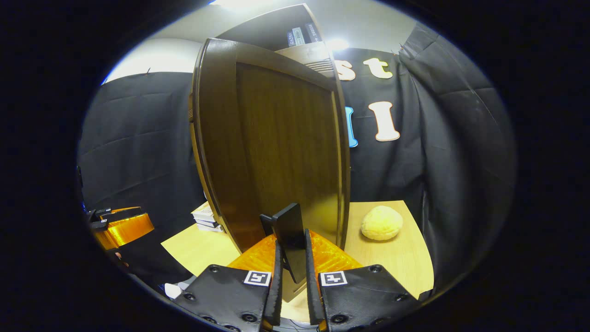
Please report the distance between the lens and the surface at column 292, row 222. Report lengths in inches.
I'd estimate 4.8 inches.
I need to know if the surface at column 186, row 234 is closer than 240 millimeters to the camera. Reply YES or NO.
NO
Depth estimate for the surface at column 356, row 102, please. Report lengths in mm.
Somewhere near 834 millimeters.
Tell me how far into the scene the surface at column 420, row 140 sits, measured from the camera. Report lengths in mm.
The depth is 695 millimeters.
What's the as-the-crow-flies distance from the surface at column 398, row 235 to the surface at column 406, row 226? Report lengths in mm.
About 84 millimeters apart.
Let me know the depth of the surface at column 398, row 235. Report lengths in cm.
43.8 centimeters or so.
